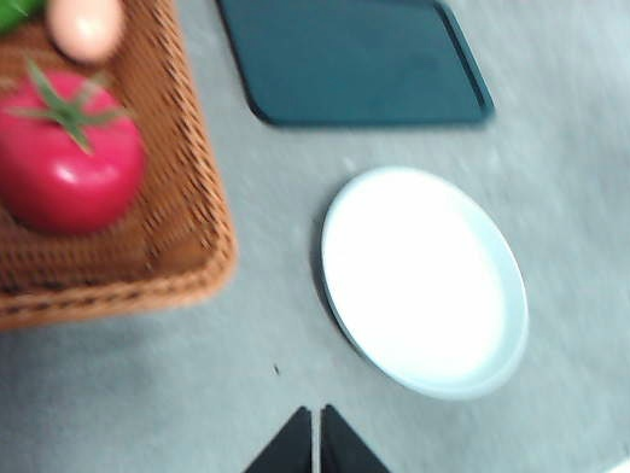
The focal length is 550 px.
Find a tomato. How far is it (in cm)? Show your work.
Pixel: (60, 150)
Endpoints: (9, 209), (114, 98)
Size in the image = sqrt((114 - 9)^2 + (209 - 98)^2) = 153 px
Actual size: about 7.7 cm
Distance from the camera = focal length * actual size / size in the image = 550 * 7.7 / 153 = 27.7 cm
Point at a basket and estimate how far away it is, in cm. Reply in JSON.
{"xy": [181, 241], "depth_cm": 31.7}
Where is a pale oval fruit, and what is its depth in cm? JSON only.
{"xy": [85, 24], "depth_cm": 33.7}
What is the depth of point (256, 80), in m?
0.432
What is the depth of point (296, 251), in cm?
39.6
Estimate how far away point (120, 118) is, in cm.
28.2
